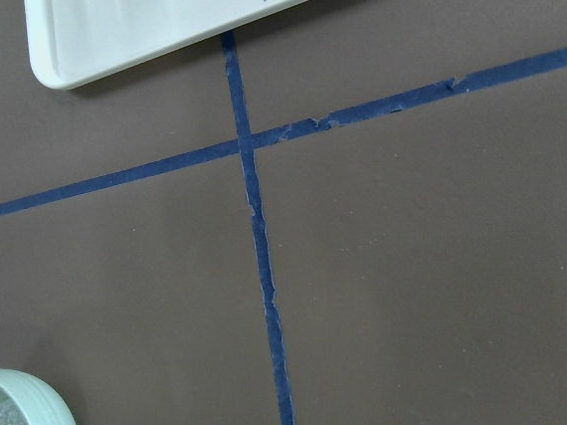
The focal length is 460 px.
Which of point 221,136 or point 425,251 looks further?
point 221,136

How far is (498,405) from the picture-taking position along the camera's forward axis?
24.4 centimetres

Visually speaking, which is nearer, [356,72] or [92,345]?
[356,72]

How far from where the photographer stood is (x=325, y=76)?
0.284 metres

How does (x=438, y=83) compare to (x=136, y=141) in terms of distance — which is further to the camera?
(x=136, y=141)

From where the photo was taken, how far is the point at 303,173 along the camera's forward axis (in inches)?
11.35

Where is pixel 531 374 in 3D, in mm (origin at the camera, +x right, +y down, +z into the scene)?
(129, 84, 238)

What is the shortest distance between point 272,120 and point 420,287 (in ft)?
0.451

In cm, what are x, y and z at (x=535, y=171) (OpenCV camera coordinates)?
(13.2, -2.1, 24.0)

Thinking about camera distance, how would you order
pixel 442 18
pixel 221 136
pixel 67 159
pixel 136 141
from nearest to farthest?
pixel 442 18 < pixel 221 136 < pixel 136 141 < pixel 67 159

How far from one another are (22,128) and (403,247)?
32.4 centimetres

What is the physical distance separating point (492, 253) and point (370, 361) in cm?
9.3

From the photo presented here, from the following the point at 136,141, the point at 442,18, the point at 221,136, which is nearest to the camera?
the point at 442,18

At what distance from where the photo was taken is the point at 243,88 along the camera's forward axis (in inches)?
12.04

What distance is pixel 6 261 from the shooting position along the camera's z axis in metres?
0.387

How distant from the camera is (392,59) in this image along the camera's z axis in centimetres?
26.9

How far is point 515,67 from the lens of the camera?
24.4 cm

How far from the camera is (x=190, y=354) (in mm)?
316

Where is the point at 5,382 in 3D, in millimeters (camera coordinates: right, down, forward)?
(-187, 114, 310)

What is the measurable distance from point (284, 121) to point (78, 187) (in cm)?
17.8

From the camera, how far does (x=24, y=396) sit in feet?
1.010

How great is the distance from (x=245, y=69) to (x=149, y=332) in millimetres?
196
